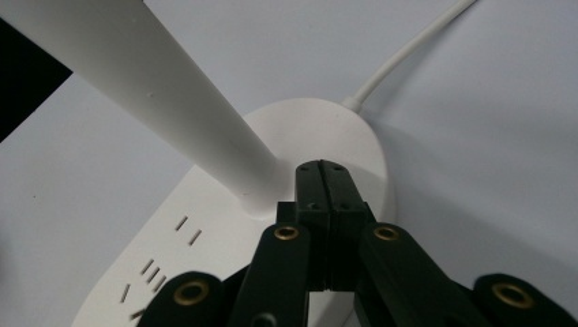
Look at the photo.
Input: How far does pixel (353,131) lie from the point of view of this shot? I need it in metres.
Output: Estimated at 0.127 metres.
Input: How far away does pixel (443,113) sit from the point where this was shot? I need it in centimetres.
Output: 14.6 centimetres, roughly.
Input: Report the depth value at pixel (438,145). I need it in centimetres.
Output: About 13.9 centimetres from the camera.
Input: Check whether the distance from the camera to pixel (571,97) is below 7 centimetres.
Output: Nope.
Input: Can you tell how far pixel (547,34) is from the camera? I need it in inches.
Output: 5.7 inches.
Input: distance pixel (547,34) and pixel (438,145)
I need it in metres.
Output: I get 0.077 metres.
